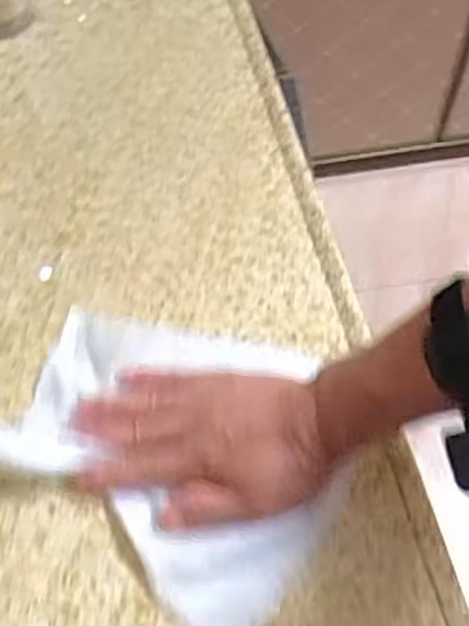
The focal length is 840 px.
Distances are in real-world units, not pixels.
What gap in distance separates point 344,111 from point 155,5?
74.8 centimetres

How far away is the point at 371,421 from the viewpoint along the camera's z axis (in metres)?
0.49

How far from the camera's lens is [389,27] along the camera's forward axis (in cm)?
134.9

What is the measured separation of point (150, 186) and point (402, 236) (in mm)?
976

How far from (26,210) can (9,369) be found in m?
0.14

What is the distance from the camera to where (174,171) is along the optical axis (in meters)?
0.68

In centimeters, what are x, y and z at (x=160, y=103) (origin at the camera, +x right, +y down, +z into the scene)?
(-6.4, -18.3, 71.5)

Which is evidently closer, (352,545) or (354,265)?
(352,545)

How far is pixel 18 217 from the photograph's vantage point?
2.118 feet

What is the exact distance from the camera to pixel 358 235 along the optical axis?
1563 millimetres

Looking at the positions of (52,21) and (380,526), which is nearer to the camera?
(380,526)

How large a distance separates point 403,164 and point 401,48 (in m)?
0.29

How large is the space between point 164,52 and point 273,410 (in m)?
0.38

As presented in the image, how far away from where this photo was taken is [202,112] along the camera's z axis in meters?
0.71

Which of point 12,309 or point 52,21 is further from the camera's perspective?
point 52,21

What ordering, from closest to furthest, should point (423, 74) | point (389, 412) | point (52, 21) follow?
point (389, 412) < point (52, 21) < point (423, 74)

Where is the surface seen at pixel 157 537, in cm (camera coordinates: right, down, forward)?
(-4.6, 13.2, 51.1)

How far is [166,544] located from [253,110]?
1.233ft

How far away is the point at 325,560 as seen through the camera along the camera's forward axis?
0.51 meters

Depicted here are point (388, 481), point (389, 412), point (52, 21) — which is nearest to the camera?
point (389, 412)

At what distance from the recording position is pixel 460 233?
5.135 ft

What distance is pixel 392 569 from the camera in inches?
20.32

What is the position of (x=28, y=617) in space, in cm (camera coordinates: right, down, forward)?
(-11.8, 17.4, 49.5)
